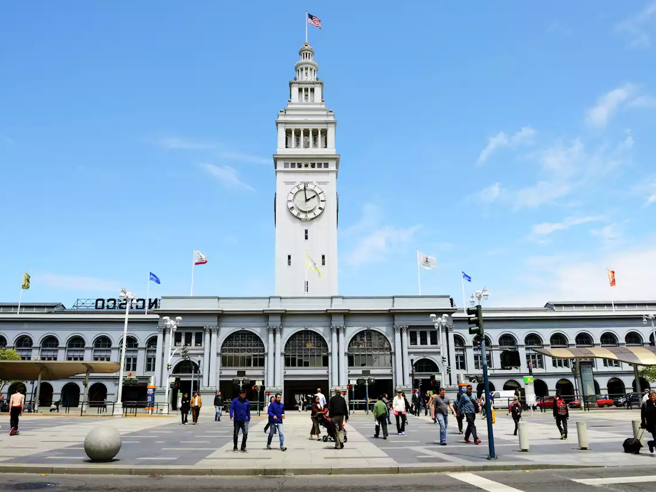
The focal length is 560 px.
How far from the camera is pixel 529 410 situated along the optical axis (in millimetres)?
52547

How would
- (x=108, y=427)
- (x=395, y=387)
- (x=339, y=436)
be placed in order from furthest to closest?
(x=395, y=387), (x=339, y=436), (x=108, y=427)

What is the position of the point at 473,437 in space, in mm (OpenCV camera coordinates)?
(6020, 7966, 23556)

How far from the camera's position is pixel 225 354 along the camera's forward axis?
6635cm

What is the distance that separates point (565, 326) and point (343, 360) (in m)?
31.3

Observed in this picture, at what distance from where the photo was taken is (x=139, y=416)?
45914mm

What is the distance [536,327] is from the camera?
75.4m

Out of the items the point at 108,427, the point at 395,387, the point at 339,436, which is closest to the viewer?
the point at 108,427

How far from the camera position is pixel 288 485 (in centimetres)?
1342

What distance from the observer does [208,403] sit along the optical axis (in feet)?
204

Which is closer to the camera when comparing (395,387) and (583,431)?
(583,431)

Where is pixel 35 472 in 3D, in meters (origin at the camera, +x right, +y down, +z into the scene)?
(-7.85, 6.08, 15.03)

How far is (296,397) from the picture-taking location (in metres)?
69.6

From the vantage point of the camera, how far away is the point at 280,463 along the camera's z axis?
1634cm

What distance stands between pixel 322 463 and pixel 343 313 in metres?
50.2

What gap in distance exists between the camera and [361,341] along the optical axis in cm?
6715

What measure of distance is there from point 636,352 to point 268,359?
38.2 m

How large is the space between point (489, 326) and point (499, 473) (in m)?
62.1

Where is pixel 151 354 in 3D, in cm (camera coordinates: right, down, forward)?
(-2305, 1411, 7328)

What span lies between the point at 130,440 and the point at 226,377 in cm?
4214

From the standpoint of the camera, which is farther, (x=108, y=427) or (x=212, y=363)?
(x=212, y=363)

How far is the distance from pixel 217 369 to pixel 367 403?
66.7 ft

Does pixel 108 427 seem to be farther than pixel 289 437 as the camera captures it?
No
